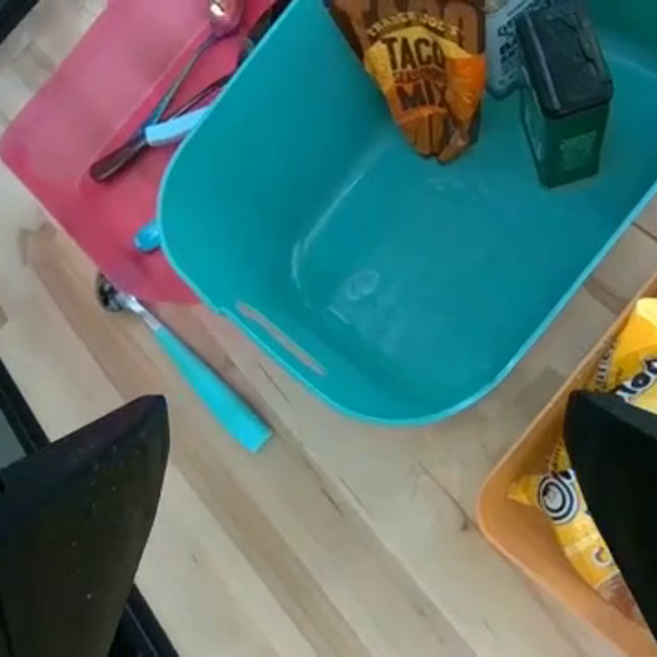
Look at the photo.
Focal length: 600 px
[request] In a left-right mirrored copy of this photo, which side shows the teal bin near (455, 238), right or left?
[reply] left
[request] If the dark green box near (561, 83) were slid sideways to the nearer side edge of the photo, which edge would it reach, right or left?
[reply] right
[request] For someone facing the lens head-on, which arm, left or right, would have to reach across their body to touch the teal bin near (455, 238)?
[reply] right
